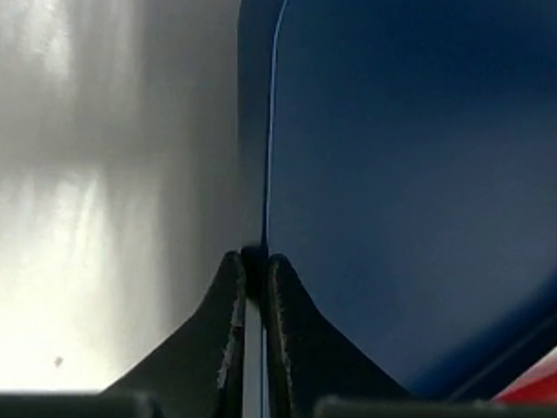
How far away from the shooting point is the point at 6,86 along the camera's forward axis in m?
0.14

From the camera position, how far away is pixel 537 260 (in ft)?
0.85

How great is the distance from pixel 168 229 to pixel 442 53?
0.260 ft

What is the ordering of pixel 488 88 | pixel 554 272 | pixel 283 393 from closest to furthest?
pixel 283 393 < pixel 488 88 < pixel 554 272

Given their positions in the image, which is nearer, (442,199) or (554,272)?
(442,199)

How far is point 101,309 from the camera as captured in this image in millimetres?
180

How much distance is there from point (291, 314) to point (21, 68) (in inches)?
2.88

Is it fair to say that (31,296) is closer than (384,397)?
No

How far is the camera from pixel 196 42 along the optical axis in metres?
0.16

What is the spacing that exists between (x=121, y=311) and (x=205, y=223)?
1.22 inches

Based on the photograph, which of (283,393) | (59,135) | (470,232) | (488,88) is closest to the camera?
(283,393)

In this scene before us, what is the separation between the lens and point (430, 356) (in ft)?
0.79

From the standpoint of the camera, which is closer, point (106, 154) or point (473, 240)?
point (106, 154)

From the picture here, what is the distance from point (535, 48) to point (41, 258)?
0.456 feet

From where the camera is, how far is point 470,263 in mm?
227

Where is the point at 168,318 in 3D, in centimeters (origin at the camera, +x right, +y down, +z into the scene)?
(-3.0, 3.0, 19.6)

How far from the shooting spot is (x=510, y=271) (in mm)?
250

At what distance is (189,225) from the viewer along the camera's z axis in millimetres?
184

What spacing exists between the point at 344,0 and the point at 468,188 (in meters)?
0.08

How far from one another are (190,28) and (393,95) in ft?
0.16

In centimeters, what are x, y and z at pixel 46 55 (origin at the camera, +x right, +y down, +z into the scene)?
(-4.5, -3.0, 13.8)

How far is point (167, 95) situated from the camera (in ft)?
0.53

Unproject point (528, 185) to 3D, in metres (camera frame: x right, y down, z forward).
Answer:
(0.080, -0.008, 0.229)
